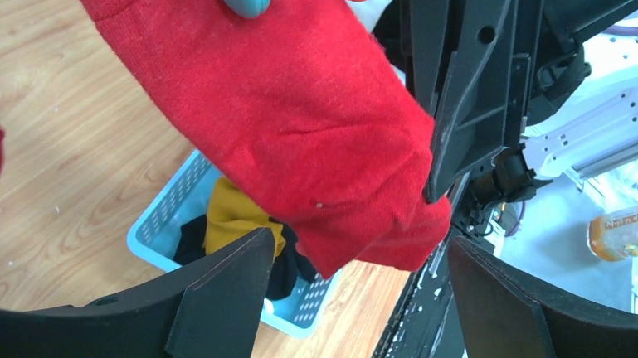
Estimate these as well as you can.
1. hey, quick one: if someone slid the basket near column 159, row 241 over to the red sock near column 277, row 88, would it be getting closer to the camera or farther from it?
Closer
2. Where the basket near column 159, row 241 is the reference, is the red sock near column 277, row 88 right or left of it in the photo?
Right
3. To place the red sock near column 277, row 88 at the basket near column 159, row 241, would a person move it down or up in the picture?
Down
